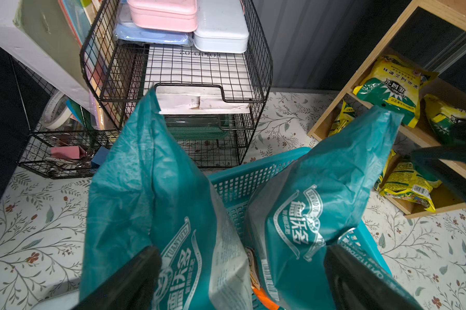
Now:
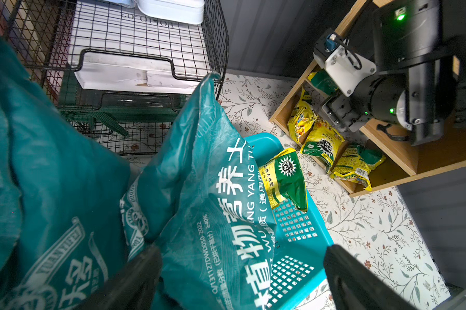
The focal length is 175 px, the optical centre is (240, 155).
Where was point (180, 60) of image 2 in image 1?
[228, 85]
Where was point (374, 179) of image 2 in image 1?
[438, 199]
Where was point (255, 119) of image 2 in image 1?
[293, 133]
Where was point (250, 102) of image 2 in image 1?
[287, 118]
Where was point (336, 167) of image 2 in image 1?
[387, 183]
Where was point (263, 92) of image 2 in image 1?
[300, 107]
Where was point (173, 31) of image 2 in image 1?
[221, 61]
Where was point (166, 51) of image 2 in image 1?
[216, 79]
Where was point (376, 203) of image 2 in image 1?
[443, 227]
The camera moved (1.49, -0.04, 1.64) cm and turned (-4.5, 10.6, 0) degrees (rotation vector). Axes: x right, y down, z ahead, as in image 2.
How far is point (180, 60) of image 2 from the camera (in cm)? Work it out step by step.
In image 1: (228, 85)
Lens distortion: small, but non-square pixels can throw off triangulation
Depth by eye ≈ 24.8 cm
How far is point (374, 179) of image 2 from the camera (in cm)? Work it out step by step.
In image 1: (438, 199)
Lens distortion: small
With the camera's turn undone = (438, 199) rotated by (4.5, -10.6, 0) degrees = (374, 179)
Disparity in x = 374 - 374 = 0 px, too small to triangulate
Depth by eye ≈ 45.7 cm
